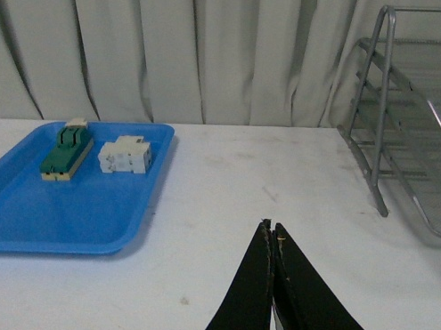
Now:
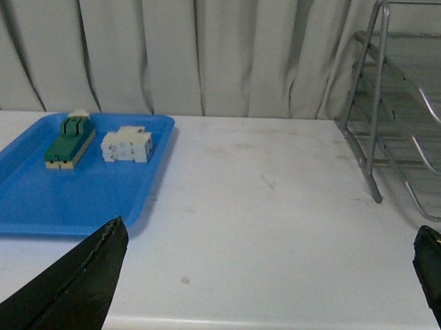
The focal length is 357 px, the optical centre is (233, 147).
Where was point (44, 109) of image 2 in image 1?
[42, 117]
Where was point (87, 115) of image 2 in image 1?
[85, 124]
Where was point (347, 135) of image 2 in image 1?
[351, 144]
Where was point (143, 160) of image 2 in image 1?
[142, 171]
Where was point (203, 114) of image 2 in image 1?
[203, 122]
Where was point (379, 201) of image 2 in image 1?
[385, 215]
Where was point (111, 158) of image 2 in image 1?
[109, 169]
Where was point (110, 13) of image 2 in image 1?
[109, 20]
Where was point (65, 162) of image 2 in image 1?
[61, 173]
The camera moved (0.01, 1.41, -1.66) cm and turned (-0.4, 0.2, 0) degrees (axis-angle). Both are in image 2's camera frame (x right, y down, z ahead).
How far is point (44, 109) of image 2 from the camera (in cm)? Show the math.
In image 1: (42, 117)
Lens distortion: small
With the camera's turn undone = (42, 117) rotated by (0.4, -0.2, 0) degrees = (40, 114)
Shift in y = 114 - 109 = 5 px, too small to triangulate
Depth by eye ≈ 78.6 cm
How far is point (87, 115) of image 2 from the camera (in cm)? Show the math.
In image 1: (85, 124)
Lens distortion: small
With the camera's turn undone = (85, 124) rotated by (0.4, -0.2, 0) degrees = (83, 121)
Shift in y = 121 - 115 = 6 px, too small to triangulate
Depth by eye ≈ 66.9 cm
